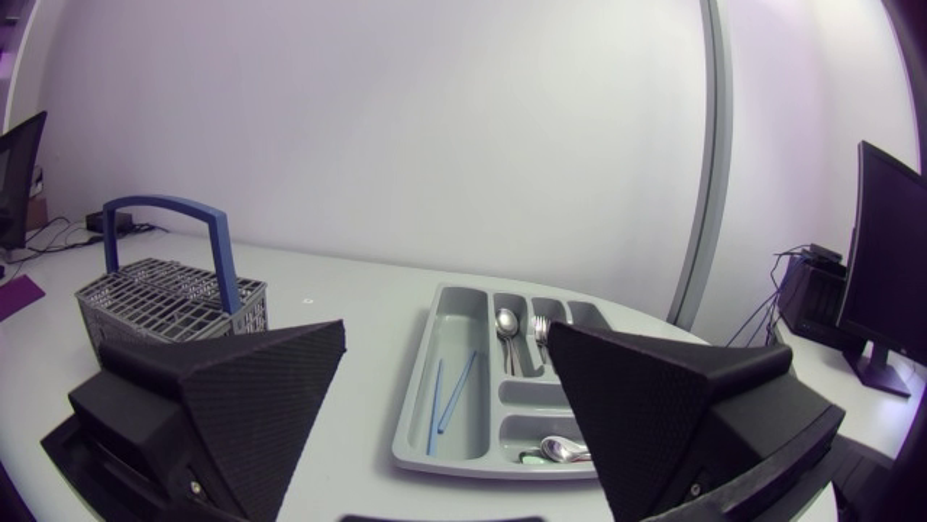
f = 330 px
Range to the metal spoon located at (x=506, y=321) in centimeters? 51.9
